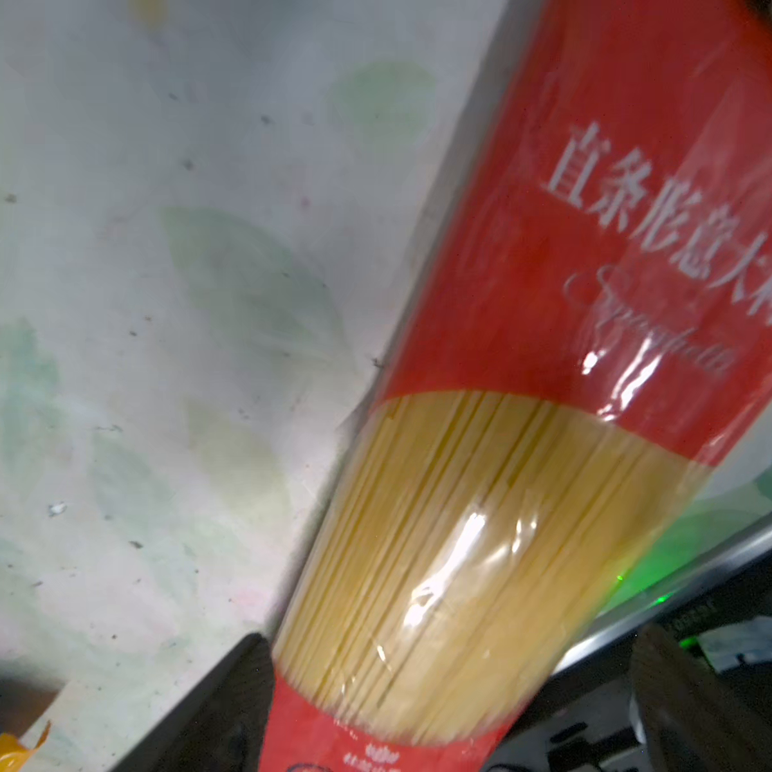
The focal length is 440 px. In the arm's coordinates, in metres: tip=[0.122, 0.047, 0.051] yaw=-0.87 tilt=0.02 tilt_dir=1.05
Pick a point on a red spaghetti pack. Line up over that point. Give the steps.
Red spaghetti pack: pixel (520, 500)
Spot straight below the gripper: (442, 594)
Error right in the picture ≈ 0.018 m
Error up in the picture ≈ 0.025 m
Picture right, in the arm's axes = (cos(yaw), sin(yaw)) = (cos(-0.87), sin(-0.87)) = (0.645, -0.764)
Picture up, in the arm's axes = (-sin(yaw), cos(yaw)) = (0.764, 0.645)
Move = error right * picture right + error up * picture up = 0.018 * (0.645, -0.764) + 0.025 * (0.764, 0.645) = (0.031, 0.002) m
New position = tip + move = (0.122, 0.047) + (0.031, 0.002) = (0.153, 0.049) m
Length of the move = sqrt(0.031^2 + 0.002^2) = 0.031 m
Lined up already (within 0.02 m)? 0.031 >= 0.02, so no
